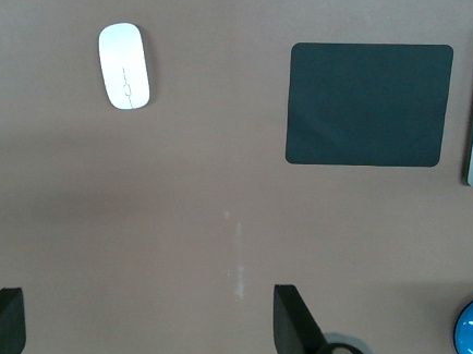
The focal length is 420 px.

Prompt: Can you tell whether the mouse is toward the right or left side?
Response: left

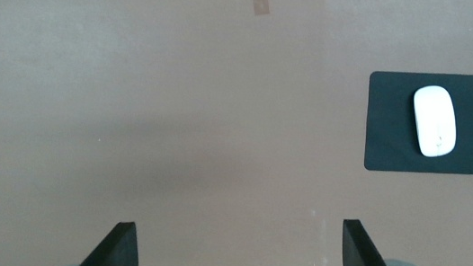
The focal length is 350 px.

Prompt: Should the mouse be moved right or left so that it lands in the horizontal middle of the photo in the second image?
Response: left

